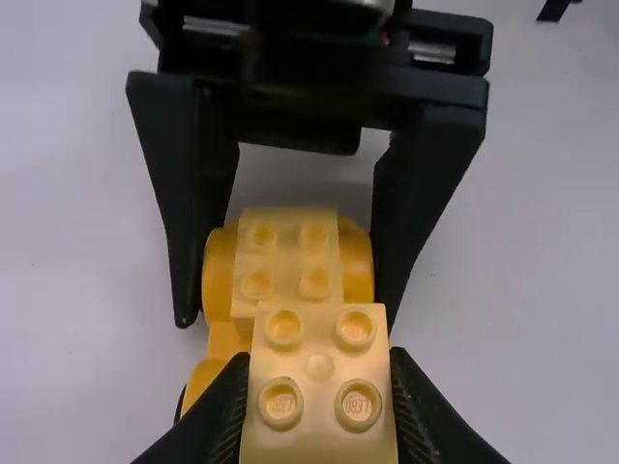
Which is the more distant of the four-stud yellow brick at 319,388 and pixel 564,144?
Pixel 564,144
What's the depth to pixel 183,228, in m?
0.116m
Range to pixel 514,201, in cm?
18.2cm
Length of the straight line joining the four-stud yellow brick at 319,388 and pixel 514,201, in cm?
14.7cm
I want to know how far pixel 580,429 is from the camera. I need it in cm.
12.7cm
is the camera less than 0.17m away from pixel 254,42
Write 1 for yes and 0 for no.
1
